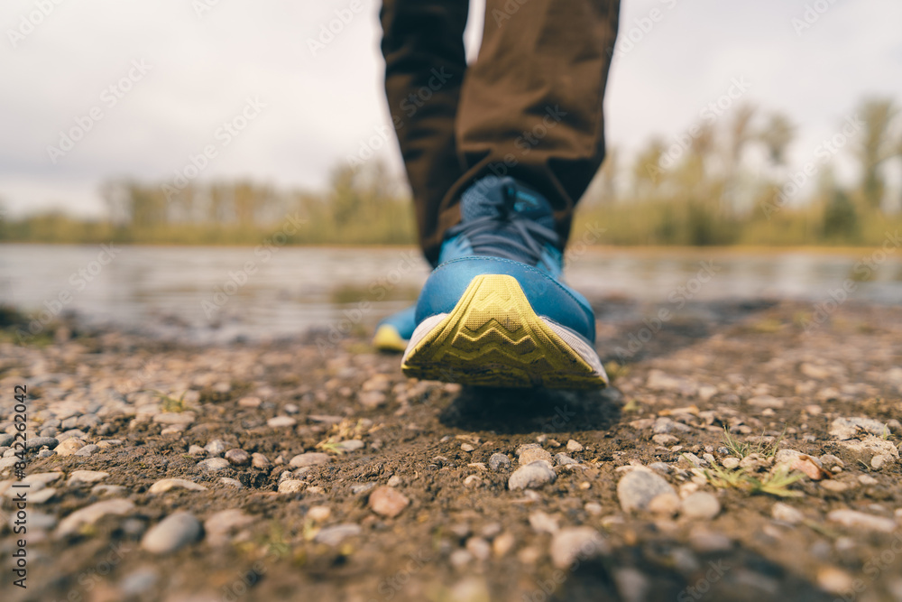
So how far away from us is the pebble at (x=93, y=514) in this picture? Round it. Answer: Approximately 23 cm.
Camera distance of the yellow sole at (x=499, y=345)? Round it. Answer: Approximately 30 cm.
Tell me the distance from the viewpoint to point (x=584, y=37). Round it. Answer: Approximately 39 cm.
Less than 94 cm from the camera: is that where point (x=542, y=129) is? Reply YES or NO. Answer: YES.
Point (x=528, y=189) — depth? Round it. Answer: Approximately 40 cm.
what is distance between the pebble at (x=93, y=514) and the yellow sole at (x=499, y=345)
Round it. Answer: Approximately 20 cm.
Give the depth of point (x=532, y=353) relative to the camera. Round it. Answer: Approximately 30 cm.
